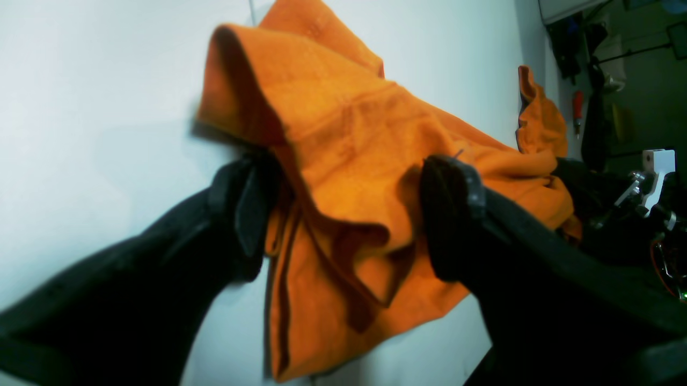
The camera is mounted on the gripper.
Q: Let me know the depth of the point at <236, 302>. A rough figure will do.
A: 4 inches.
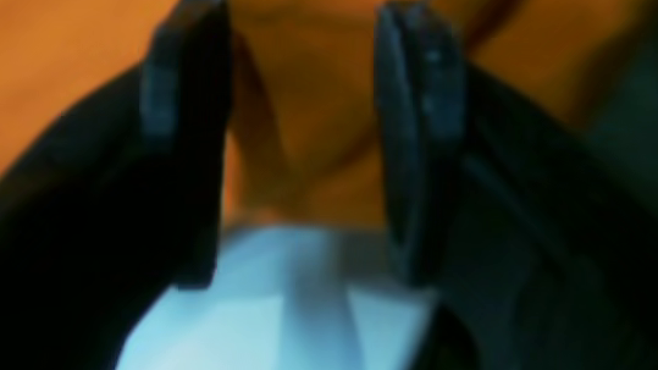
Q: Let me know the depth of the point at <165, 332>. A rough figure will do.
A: 5 inches.
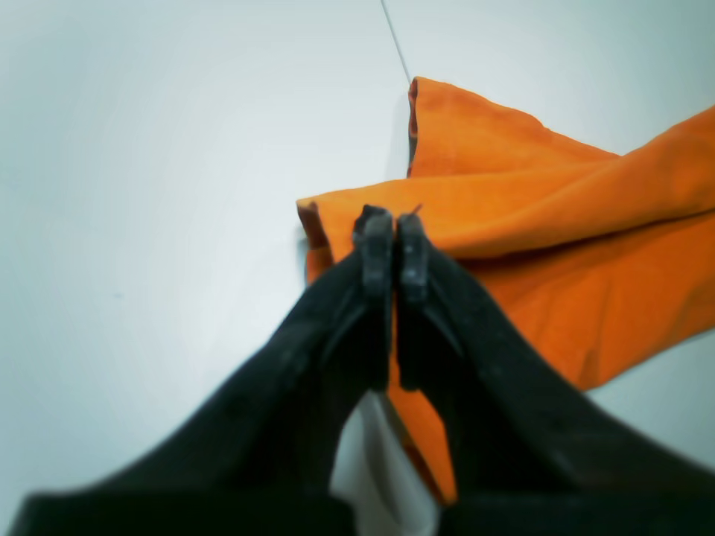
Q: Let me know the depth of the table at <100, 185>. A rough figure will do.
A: 8 inches.
